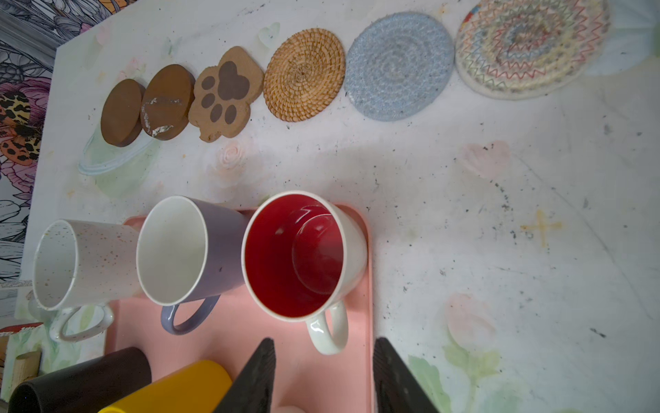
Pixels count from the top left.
How far past the fingertips, in the pointing direction, is the red-inside cup in centimetres? -> 14.2 centimeters
how much sideways and how much vertical for the gripper to target the fuzzy grey-blue woven round
(Unit: centimetres) -> 8.0 centimeters right and 11.8 centimeters up
Robot, is the rattan coaster located at (x=303, y=79) under 20 centimeters from your finger tips? Return a boolean. -> false
